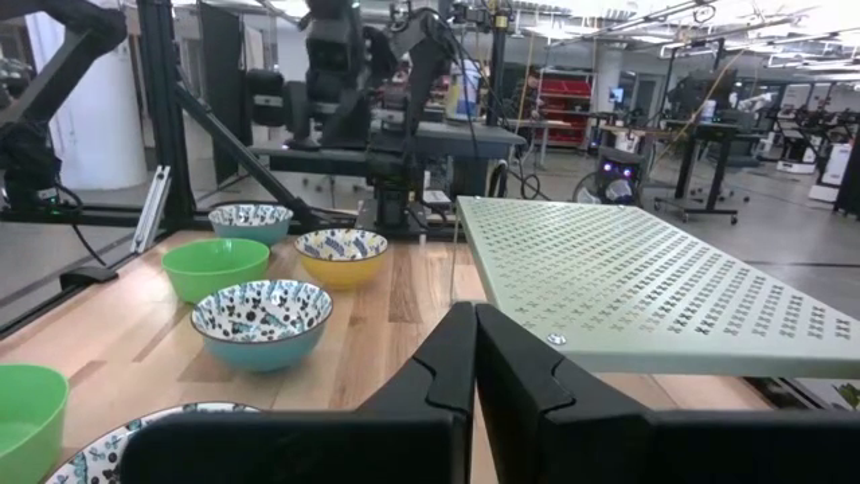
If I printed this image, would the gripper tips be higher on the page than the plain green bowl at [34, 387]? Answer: yes
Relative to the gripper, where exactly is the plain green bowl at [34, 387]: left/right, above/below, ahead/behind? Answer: 29.2cm to the left, 14.6cm down, 15.5cm forward
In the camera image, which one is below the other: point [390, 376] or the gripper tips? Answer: point [390, 376]
